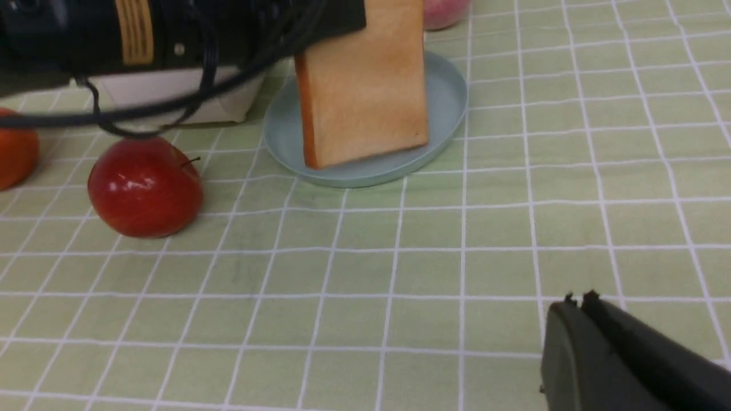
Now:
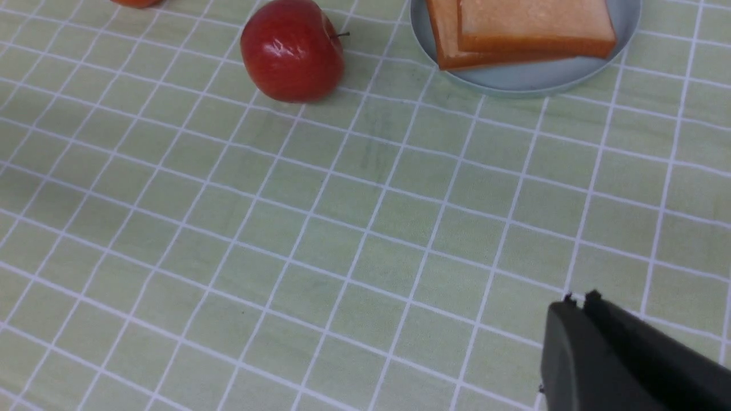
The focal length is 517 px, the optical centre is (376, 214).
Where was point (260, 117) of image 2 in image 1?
[122, 261]
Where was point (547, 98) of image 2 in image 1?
[405, 178]
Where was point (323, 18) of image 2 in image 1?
[173, 151]
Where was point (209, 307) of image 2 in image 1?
out of view
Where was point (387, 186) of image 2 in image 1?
[261, 294]
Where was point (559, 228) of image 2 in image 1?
[441, 290]
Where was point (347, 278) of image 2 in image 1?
[225, 405]
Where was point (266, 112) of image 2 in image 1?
[129, 254]
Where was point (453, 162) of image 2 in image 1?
[326, 254]
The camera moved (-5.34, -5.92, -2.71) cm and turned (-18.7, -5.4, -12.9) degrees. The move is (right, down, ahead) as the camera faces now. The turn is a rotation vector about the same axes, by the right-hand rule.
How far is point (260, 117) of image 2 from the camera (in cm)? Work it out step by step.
Same point in image 1: (122, 261)
Lens distortion: small
Corrected for the turn = (122, 261) rotated by (18.7, 5.4, 12.9) degrees = (186, 39)
Disparity in y = 39 - 117 = -78 px
Pixels from centre = 39 - 214 = -175 px
Depth = (focal length × move down - pixels from centre × move ahead) / disparity = (517 × (-5.92) - (-175) × (-2.71)) / (-78) = (-3060.64 - 474.25) / (-78) = -3534.89 / (-78) = 45.3 cm
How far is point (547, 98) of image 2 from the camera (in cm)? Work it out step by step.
Same point in image 1: (405, 178)
Lens distortion: small
Corrected for the turn = (405, 178) rotated by (18.7, 5.4, 12.9) degrees = (487, 12)
Disparity in y = 12 - 98 = -86 px
Pixels from centre = 12 - 214 = -202 px
Depth = (focal length × move down - pixels from centre × move ahead) / disparity = (517 × (-5.92) - (-202) × (-2.71)) / (-86) = (-3060.64 - 547.42) / (-86) = -3608.06 / (-86) = 42.0 cm
